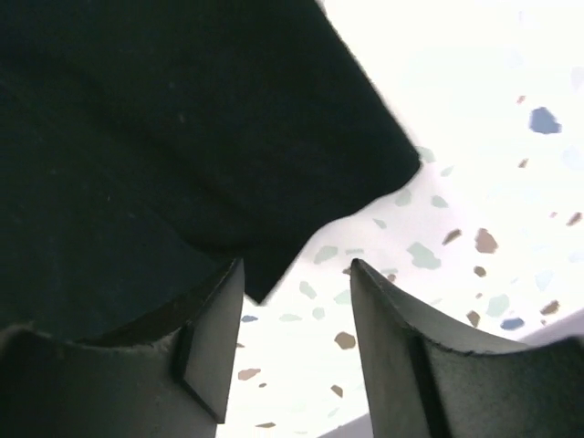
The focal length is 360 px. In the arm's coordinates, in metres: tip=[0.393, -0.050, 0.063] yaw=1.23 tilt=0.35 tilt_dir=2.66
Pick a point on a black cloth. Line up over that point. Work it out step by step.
Black cloth: at (181, 137)
Where the gripper would land: (292, 208)
Gap right in the image ≈ -0.053 m
Gap up in the image ≈ 0.039 m
Image right, in the arm's axes = (cos(yaw), sin(yaw)) = (cos(1.23), sin(1.23)) = (0.334, 0.942)
Image up, in the arm's axes = (-sin(yaw), cos(yaw)) = (-0.942, 0.334)
Move = gap right × image right + gap up × image up = -0.053 × (0.334, 0.942) + 0.039 × (-0.942, 0.334) = (-0.054, -0.037) m
Target = tip + move = (0.393, -0.050) + (-0.054, -0.037) = (0.339, -0.087) m
Distance to move = √((-0.054)² + (-0.037)²) = 0.065 m
Lined up before the move (within 0.02 m)? 0.065 ≥ 0.02, so no
